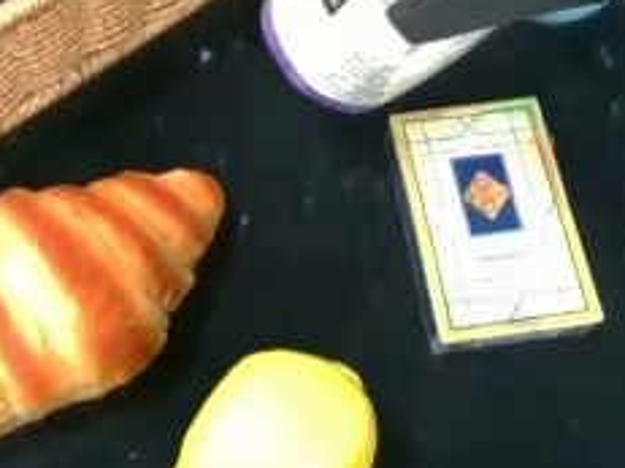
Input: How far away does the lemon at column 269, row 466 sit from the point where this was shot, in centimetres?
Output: about 26.5 cm
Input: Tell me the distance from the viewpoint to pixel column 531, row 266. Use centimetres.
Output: about 33.8 cm
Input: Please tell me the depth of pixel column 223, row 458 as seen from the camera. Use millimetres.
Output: about 267 mm
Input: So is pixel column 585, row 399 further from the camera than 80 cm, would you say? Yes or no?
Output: no
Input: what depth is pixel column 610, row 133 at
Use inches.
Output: about 15.1 in
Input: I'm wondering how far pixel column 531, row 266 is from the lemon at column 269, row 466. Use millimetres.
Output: about 133 mm
